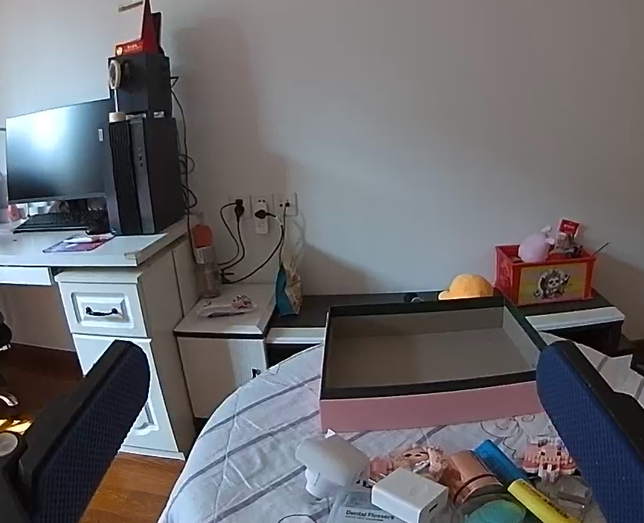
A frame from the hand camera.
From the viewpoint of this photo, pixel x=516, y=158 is 157 cm away.
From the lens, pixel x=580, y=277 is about 145 cm away.
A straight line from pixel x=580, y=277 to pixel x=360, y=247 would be 81 cm long.
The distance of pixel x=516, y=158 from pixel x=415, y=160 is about 38 cm.
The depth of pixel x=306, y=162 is 165 cm.
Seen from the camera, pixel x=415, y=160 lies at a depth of 161 cm.
